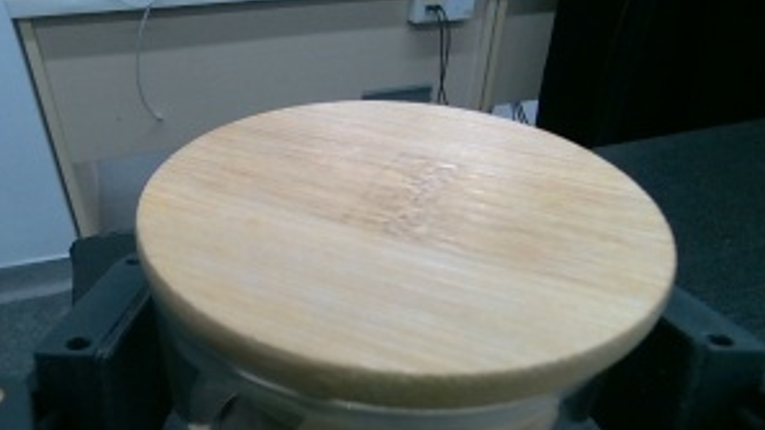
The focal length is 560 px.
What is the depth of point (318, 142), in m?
0.091
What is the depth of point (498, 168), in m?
0.085
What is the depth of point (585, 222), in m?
0.074
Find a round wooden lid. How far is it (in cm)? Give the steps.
Pixel: (410, 256)
Endpoints: (139, 238), (674, 272)
Size in pixels = √((674 - 139)² + (272 - 238)²) = 536 px
Actual size ≈ 6.4 cm
Distance from the camera = focal length · actual size / size in pixels = 560 · 6.4 / 536 = 6.7 cm
